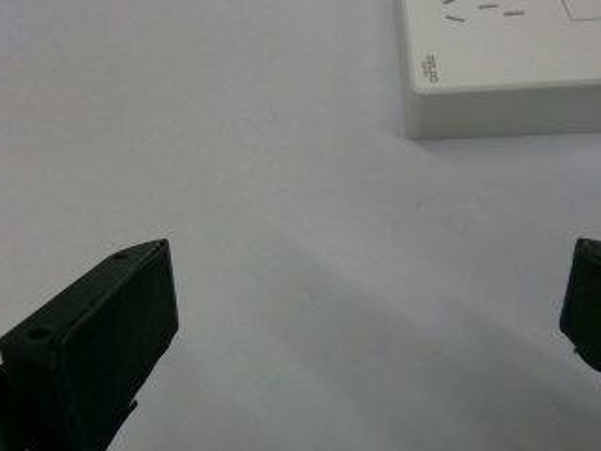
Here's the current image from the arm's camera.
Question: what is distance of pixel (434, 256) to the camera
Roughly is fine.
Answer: Pixel (434, 256) sits about 0.14 m away.

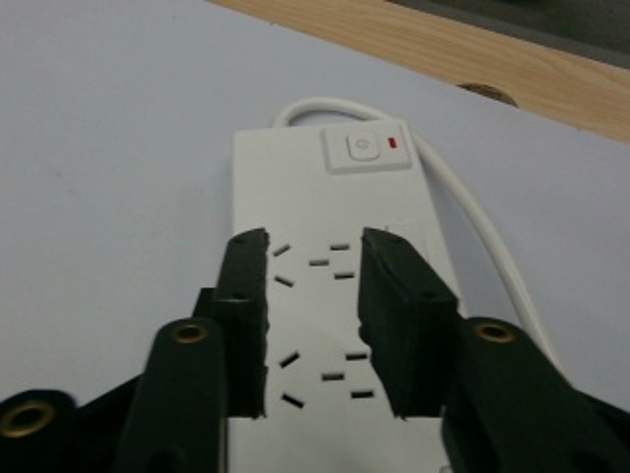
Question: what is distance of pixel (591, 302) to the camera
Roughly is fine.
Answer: Pixel (591, 302) sits about 0.19 m away.

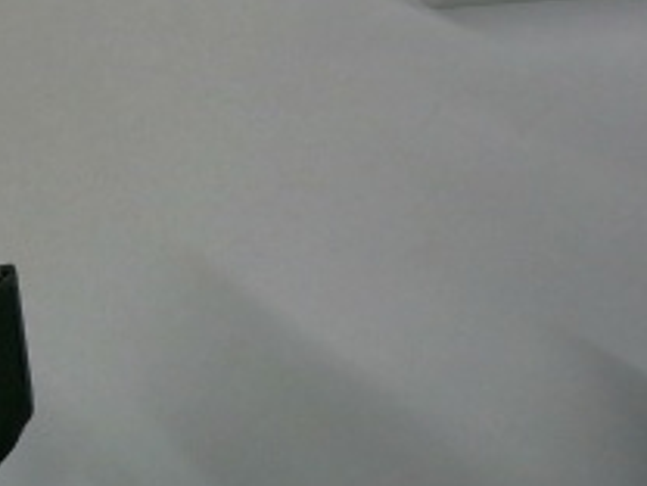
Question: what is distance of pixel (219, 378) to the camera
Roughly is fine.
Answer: Pixel (219, 378) sits about 0.12 m away.

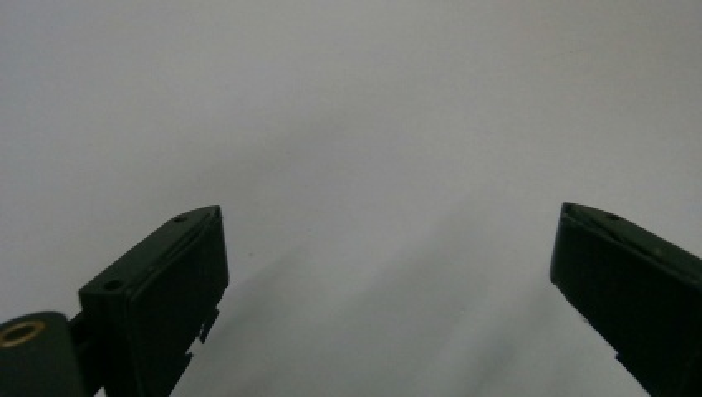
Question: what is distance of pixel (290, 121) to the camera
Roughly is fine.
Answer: Pixel (290, 121) sits about 0.16 m away.

